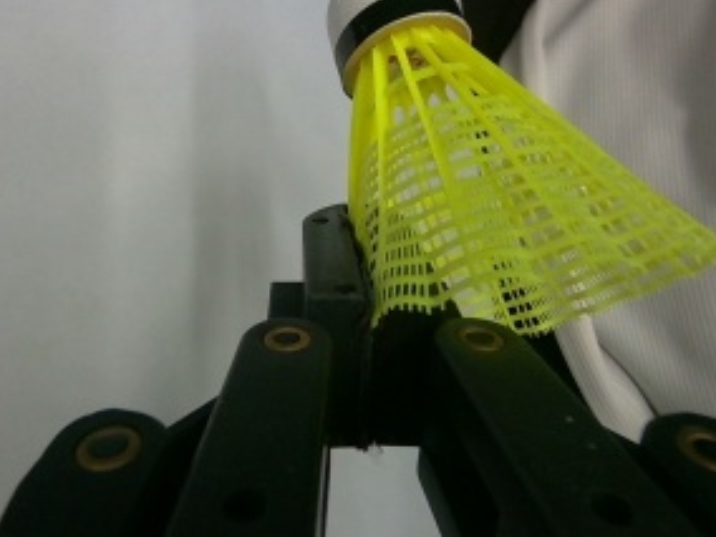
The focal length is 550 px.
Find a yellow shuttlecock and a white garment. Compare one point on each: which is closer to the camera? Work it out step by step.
Yellow shuttlecock: at (510, 225), depth ≈ 8.3 cm
White garment: at (671, 46), depth ≈ 24.1 cm
Comparison: 8.3 < 24.1
Closer to the camera: yellow shuttlecock
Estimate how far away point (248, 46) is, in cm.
21.4
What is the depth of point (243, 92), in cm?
21.1
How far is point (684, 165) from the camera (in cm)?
23.2
